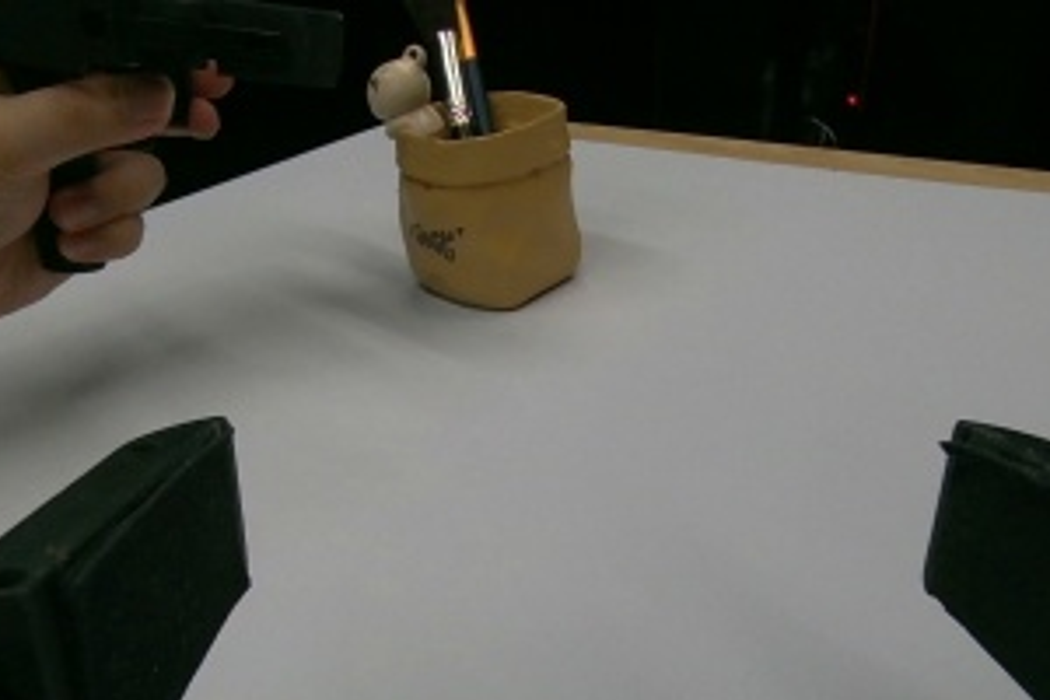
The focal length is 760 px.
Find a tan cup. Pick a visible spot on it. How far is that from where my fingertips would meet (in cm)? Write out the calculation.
Where the fingertips would meet: pixel (576, 464), depth: about 11.2 cm
Tan cup: pixel (488, 225), depth: about 31.7 cm
Ahead = object depth - fingertip depth = 31.7 - 11.2 = 20.5 cm
Right of the fingertips: about -2.1 cm
Down from the fingertips: about -8.7 cm
Straight-line distance = sqrt(ahead^2 + right^2 + down^2) = sqrt(20.5^2 + (-2.1)^2 + (-8.7)^2) = 22.4 cm
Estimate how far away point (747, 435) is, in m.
0.243
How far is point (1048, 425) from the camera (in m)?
0.227
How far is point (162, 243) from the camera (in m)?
0.474
